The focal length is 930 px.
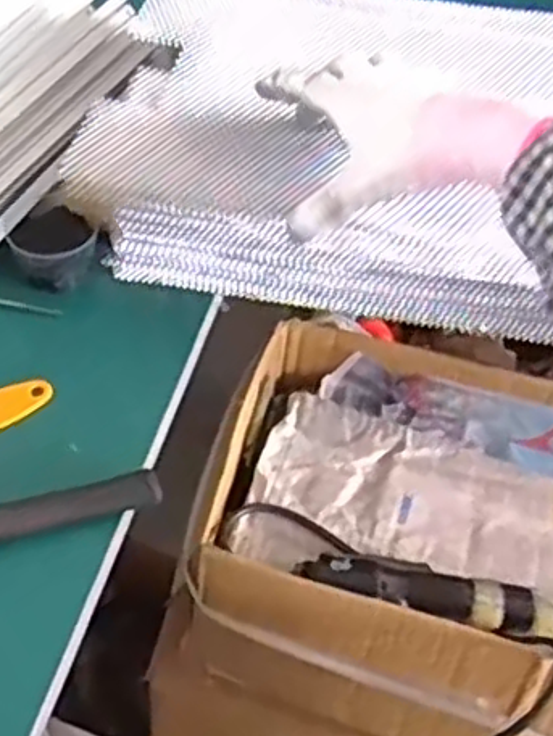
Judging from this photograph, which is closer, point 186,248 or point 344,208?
point 344,208

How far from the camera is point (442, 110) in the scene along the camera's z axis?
1.641 ft

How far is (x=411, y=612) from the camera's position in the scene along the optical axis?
653 mm

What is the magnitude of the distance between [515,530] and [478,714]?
0.510ft

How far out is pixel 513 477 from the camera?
79.5 centimetres

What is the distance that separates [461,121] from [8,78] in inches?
15.14

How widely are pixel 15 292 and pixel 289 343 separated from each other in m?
0.256

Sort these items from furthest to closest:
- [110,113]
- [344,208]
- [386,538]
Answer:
[386,538]
[110,113]
[344,208]

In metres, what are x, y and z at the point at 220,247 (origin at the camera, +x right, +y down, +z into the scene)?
(-0.040, -0.085, 0.655)

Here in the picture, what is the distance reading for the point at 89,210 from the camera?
655mm

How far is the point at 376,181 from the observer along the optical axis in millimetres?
522

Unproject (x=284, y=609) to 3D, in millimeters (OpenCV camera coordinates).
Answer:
(5, 172, 663)

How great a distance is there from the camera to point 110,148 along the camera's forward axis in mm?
625

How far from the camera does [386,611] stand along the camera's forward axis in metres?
0.651

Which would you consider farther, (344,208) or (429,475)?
(429,475)

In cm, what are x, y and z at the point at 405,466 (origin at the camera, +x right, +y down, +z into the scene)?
(10.7, 8.2, 78.5)

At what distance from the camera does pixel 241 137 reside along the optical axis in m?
0.620

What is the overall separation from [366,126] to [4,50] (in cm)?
32.3

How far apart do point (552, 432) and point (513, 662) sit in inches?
9.86

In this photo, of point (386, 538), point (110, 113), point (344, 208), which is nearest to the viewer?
point (344, 208)

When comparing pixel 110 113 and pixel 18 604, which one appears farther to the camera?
pixel 110 113

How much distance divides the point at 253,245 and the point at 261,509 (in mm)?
216

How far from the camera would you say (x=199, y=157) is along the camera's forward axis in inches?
24.70
